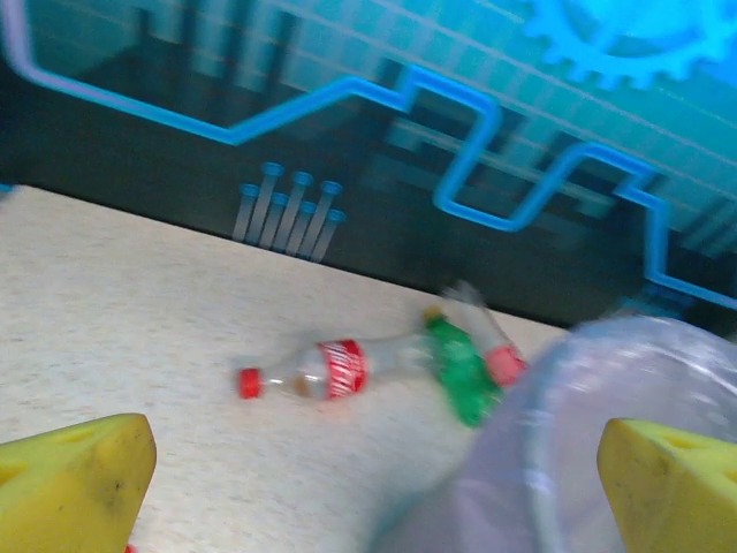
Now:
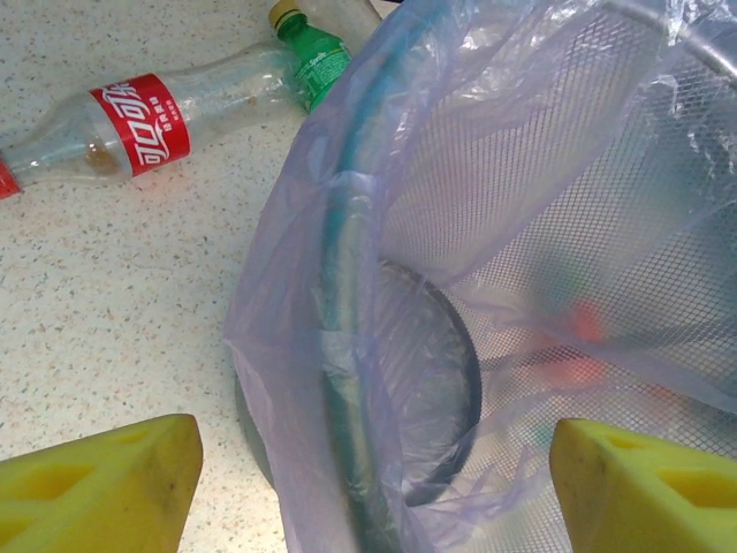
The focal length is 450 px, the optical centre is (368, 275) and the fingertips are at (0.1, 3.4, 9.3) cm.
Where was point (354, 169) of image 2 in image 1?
[535, 409]
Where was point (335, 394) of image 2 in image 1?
[536, 498]
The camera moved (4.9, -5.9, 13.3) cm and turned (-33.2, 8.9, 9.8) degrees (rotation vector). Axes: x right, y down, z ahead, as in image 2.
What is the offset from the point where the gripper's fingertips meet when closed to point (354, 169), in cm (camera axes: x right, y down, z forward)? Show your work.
Same point in image 1: (535, 409)
Lens distortion: small
Corrected for the turn = (535, 409) rotated by (33.2, -8.9, -9.8) degrees = (457, 117)
Shift in x = 457 - 354 = 103 px
Pixels from centre = 457 - 368 = 89 px
Depth = (focal length · move right - pixels from centre · move ahead) / shift = (450 · 4.9 - 89 · 13.3) / 103 = (2205 - 1183.7) / 103 = 1021.3 / 103 = 9.9 cm
Right of the camera = (x - centre x) · depth / focal length = (354 - 368) · 9.9 / 450 = -0.3 cm
Down from the camera = (y - centre y) · depth / focal length = (169 - 275) · 9.9 / 450 = -2.3 cm
Offset = (right, down, depth) - fingertips = (-0.3, -2.3, 9.9) - (0.1, 3.4, 9.3) = (-0.4, -5.7, 0.6) cm
If I closed now, would that point be between the fingertips? no
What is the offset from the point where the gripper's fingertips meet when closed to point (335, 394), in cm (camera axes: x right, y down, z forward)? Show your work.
Same point in image 1: (536, 498)
Lens distortion: small
Corrected for the turn = (536, 498) rotated by (33.2, -8.9, -9.8) degrees = (458, 197)
Shift in y = 197 - 394 = -197 px
Pixels from centre = 197 - 275 = -78 px
Depth = (focal length · move down - pixels from centre · move ahead) / shift = (450 · (-5.9) - (-78) · 13.3) / (-197) = (-2655 - (-1037.4)) / (-197) = -1617.6 / (-197) = 8.2 cm
Right of the camera = (x - centre x) · depth / focal length = (335 - 368) · 8.2 / 450 = -0.6 cm
Down from the camera = (y - centre y) · depth / focal length = (394 - 275) · 8.2 / 450 = 2.2 cm
Offset = (right, down, depth) - fingertips = (-0.6, 2.2, 8.2) - (0.1, 3.4, 9.3) = (-0.7, -1.2, -1.1) cm
If I closed now, would that point be between the fingertips? maybe
